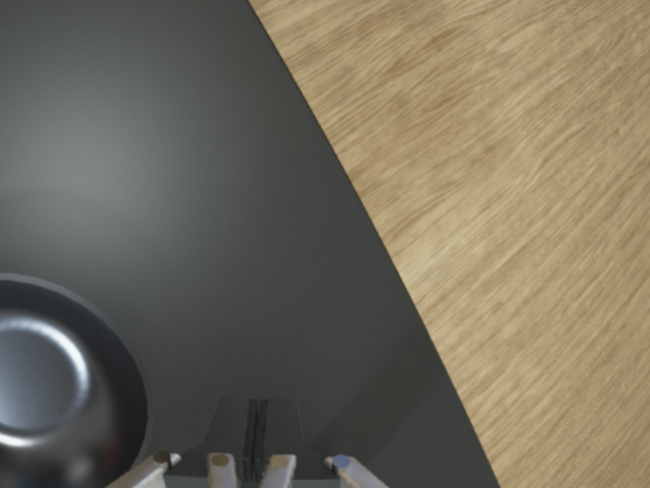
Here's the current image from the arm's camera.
<question>For the bowl @ 15,394 and point 563,248, whose distance to the camera is larger?</question>
<answer>point 563,248</answer>
<question>For point 539,433 and point 253,365, whose distance to the camera is larger?</question>
<answer>point 539,433</answer>
<question>For point 288,49 and point 486,177, whose distance to the camera is larger?</question>
<answer>point 486,177</answer>
<question>For point 449,136 and point 98,77, whose distance to the camera is larger?</question>
<answer>point 449,136</answer>
<question>distance point 288,49 and the bowl @ 15,394
Use mm.</question>
<answer>roughly 922 millimetres</answer>
<question>Point 539,433 and point 449,136: distance in mm?</question>
<answer>roughly 1299 millimetres</answer>
